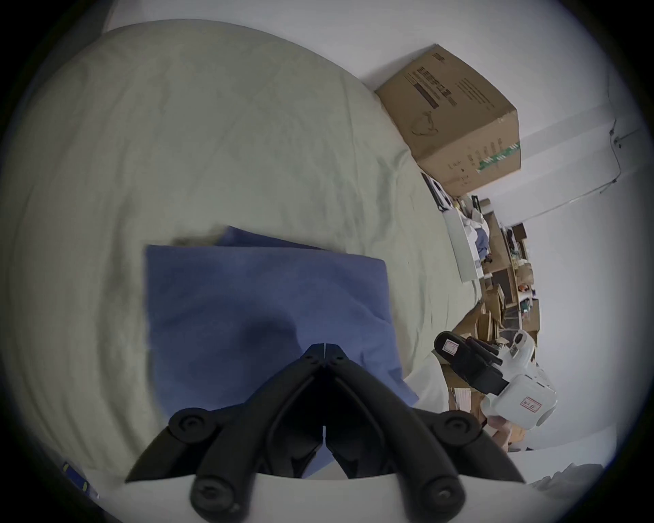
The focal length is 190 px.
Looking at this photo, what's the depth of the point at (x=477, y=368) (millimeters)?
176 mm
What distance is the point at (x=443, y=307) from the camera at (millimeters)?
411 mm
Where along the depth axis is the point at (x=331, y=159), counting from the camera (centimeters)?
28.9 cm
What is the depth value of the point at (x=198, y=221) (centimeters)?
14.6 cm
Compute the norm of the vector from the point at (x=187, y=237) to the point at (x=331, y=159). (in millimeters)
247 mm
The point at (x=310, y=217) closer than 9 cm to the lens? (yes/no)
No
